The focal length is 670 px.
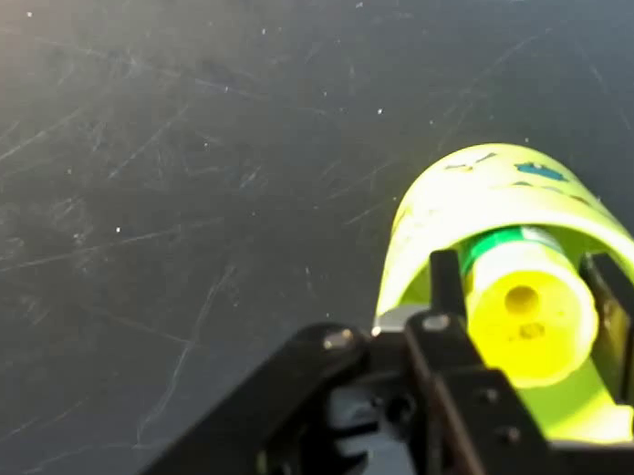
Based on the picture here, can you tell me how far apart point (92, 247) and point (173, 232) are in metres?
0.036

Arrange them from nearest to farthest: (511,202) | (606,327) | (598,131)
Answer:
(606,327) → (511,202) → (598,131)

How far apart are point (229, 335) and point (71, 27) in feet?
0.456

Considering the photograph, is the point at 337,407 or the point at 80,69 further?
the point at 80,69

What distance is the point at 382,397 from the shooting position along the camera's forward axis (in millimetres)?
119

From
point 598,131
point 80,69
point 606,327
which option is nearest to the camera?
point 606,327

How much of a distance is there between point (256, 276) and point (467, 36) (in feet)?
0.430

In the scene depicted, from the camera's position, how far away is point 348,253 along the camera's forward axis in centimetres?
28.0

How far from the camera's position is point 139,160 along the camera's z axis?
0.280m

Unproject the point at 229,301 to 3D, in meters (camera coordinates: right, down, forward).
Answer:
(-0.037, 0.027, 0.296)

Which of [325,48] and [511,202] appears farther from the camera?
[325,48]

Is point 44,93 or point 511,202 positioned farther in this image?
point 44,93

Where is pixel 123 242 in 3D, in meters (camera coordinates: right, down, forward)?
(-0.080, 0.002, 0.294)

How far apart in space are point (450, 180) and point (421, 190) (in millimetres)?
20

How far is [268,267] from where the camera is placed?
28.8 centimetres

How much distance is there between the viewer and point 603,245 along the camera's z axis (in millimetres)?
170

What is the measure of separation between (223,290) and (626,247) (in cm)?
17.8

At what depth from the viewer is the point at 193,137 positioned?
27.3 centimetres

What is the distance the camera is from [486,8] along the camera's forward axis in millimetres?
238

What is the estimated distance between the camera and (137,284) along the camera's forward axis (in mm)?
300

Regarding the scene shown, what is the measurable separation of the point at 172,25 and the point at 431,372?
197 millimetres

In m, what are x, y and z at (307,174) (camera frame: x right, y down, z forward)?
(-0.003, -0.025, 0.271)

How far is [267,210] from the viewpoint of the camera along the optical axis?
27.9cm
